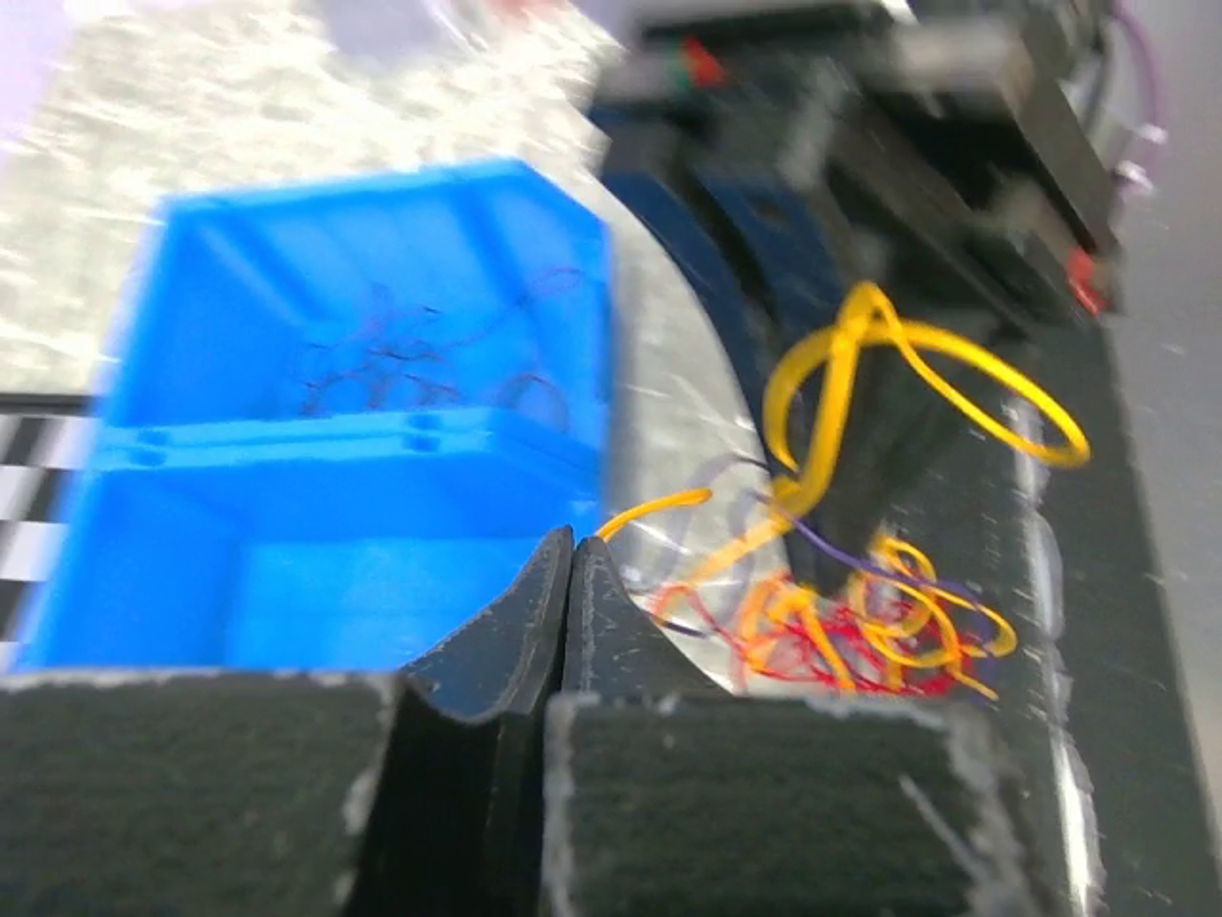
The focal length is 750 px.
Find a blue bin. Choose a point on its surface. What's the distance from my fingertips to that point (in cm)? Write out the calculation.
Where the fingertips would meet: at (578, 552), depth ≈ 14.9 cm
Blue bin: at (287, 478), depth ≈ 34.6 cm
Ahead = object depth - fingertip depth = 34.6 - 14.9 = 19.7 cm
Right of the fingertips ≈ -14.3 cm
Down from the fingertips ≈ -1.1 cm
Distance = √(ahead² + right² + down²) = √(19.7² + (-14.3)² + (-1.1)²) = 24.4 cm
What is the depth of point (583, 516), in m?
0.353
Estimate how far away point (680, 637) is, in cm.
37.9
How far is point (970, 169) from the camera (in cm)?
12.6
